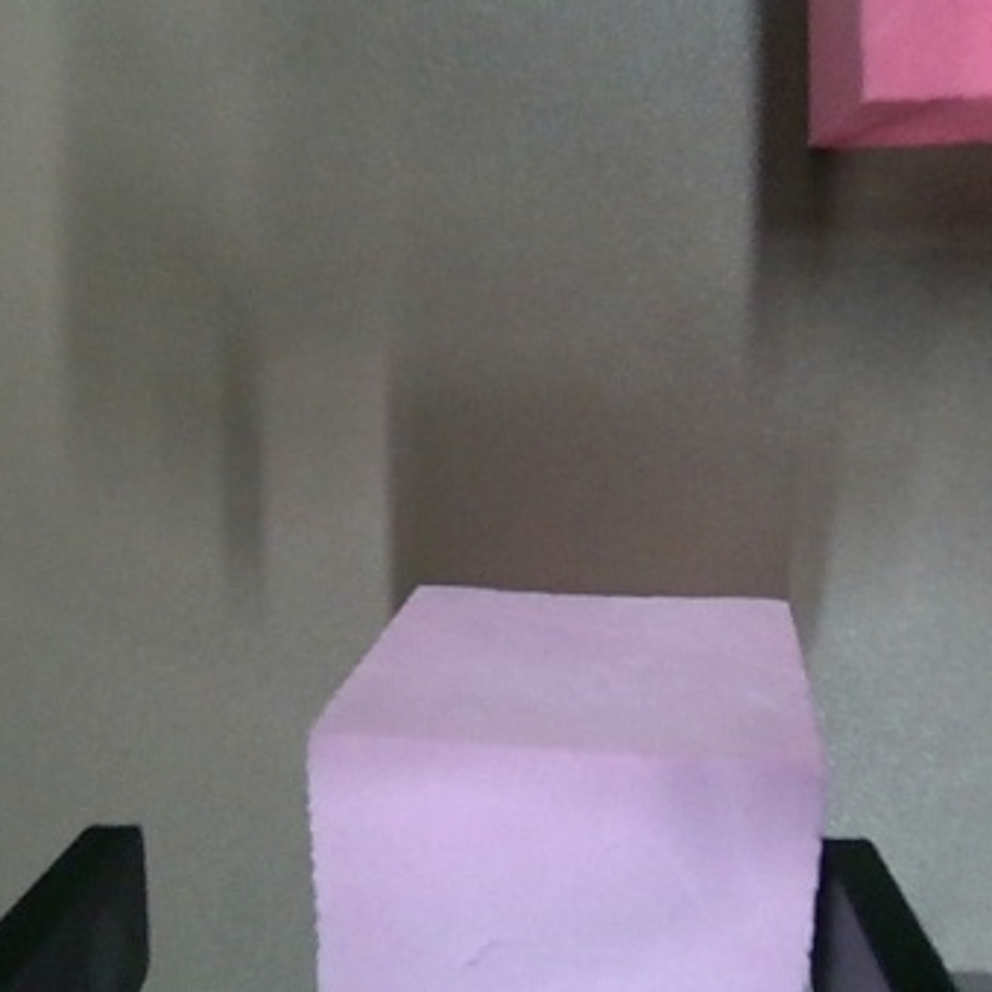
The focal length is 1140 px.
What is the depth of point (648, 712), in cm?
14.7
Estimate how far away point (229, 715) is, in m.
0.21
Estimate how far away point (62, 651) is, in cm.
20.9
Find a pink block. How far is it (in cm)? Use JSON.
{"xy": [566, 788], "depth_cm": 13.7}
